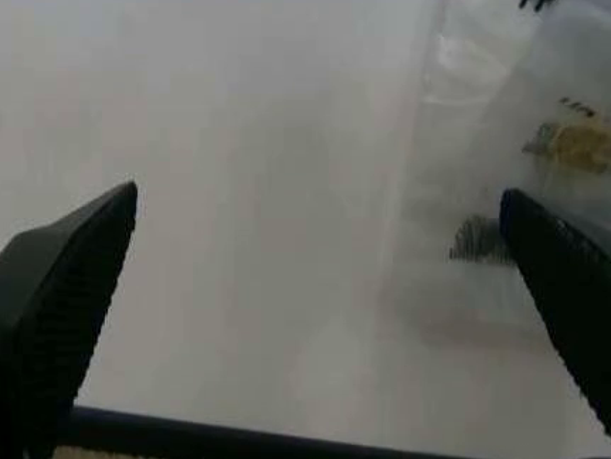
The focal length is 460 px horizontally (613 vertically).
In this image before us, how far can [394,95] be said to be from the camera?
18.25 inches

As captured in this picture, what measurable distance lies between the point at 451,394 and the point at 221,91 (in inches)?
14.93

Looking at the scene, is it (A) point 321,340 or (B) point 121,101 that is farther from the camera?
(A) point 321,340

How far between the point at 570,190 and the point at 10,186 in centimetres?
59.6

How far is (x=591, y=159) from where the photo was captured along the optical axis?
18.12 inches

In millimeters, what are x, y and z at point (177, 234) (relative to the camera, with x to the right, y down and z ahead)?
(-144, 4, 515)

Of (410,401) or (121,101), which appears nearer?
(121,101)

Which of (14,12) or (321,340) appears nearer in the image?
(14,12)

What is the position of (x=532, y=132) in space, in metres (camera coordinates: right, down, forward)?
(0.216, -0.070, 0.447)

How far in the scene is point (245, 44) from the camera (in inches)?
17.62

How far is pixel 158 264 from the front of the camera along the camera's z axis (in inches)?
20.72

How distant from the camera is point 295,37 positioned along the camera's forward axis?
446 mm

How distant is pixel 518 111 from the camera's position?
1.445ft

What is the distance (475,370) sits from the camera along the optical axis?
560mm

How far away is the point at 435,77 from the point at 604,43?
15.2 centimetres

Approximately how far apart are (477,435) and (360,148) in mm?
325

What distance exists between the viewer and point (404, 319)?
0.53 m

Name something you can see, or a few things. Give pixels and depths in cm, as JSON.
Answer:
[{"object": "wall", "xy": [319, 282], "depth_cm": 53.3}]
